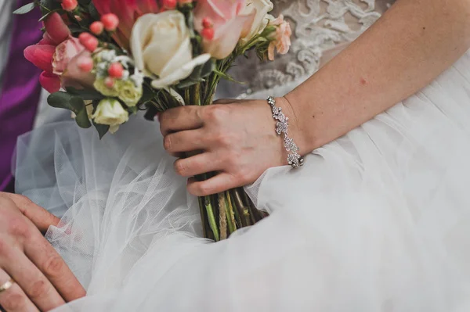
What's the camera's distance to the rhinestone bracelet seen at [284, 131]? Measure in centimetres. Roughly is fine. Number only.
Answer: 61
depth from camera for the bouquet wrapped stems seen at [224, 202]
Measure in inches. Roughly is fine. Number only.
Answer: 24
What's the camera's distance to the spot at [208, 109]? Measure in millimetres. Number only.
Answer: 590
